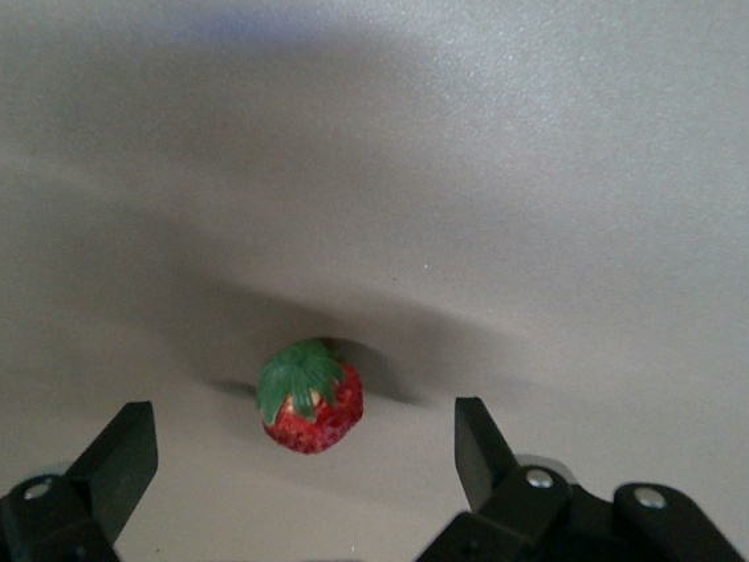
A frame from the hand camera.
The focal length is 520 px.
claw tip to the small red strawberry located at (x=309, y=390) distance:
28 mm
